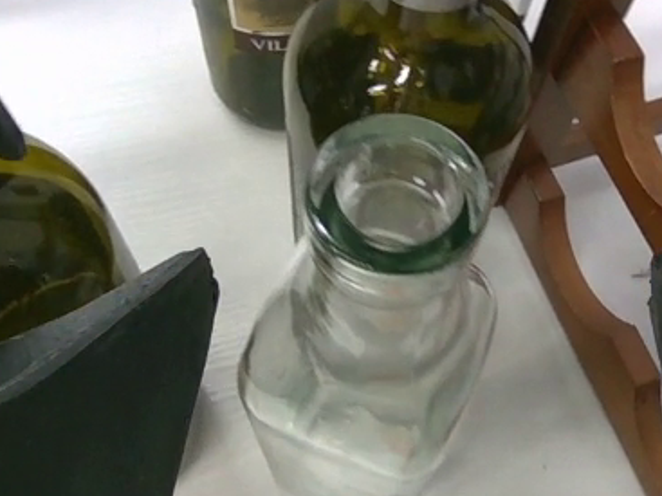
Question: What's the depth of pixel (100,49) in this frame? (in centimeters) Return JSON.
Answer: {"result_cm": 44.9}

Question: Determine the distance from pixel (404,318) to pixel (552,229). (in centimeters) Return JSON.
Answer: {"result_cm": 25.4}

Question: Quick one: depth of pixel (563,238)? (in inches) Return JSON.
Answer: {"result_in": 14.8}

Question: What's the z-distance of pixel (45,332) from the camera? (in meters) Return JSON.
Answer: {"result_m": 0.109}

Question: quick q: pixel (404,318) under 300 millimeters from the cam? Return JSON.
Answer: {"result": true}

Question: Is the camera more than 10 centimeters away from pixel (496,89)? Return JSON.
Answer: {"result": true}

